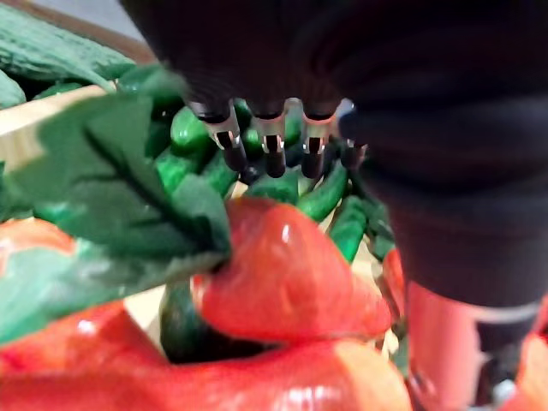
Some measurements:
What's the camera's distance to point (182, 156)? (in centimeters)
38.1
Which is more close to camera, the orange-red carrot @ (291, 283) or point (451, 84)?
point (451, 84)
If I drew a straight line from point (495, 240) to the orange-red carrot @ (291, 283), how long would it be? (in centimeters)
8.5
